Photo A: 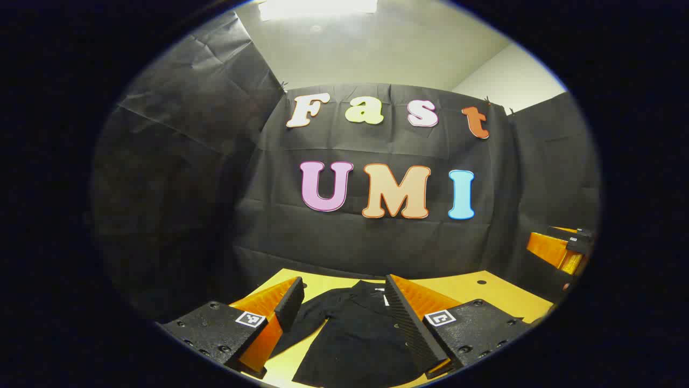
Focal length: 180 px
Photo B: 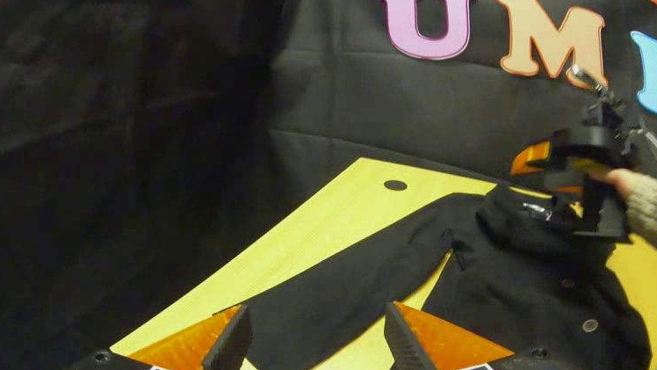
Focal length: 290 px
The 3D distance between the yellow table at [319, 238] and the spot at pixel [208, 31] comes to 597 mm.
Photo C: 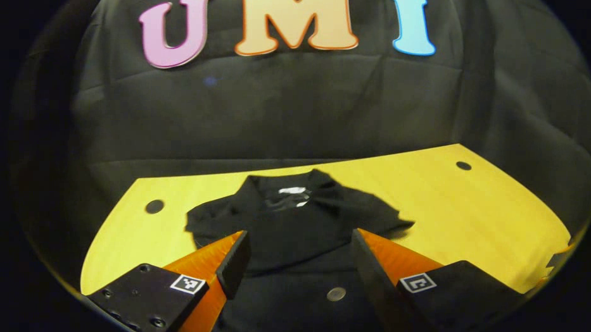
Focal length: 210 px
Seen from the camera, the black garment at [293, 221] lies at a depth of 319 mm.
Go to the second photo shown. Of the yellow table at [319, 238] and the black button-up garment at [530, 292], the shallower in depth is the black button-up garment.
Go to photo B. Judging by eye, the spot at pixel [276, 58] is 858 mm from the camera.
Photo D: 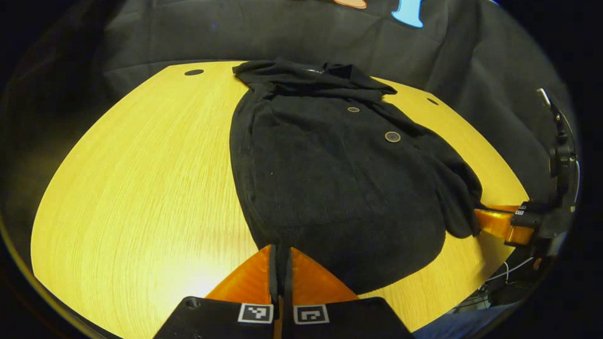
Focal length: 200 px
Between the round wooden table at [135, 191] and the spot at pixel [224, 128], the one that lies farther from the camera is the spot at pixel [224, 128].
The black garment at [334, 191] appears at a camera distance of 174 mm.
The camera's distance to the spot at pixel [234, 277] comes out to 88 mm.
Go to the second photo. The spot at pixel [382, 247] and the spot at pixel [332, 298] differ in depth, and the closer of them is the spot at pixel [332, 298].
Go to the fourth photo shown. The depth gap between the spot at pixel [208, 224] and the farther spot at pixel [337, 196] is 37 mm.
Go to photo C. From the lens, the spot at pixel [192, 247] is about 269 mm away.
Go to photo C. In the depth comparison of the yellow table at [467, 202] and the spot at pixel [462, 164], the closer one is the yellow table at [467, 202].
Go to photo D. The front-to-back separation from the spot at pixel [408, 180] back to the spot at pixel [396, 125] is 97 mm.
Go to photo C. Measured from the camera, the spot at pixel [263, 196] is 389 mm away.
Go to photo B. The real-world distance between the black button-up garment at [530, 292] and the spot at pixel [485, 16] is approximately 765 mm.
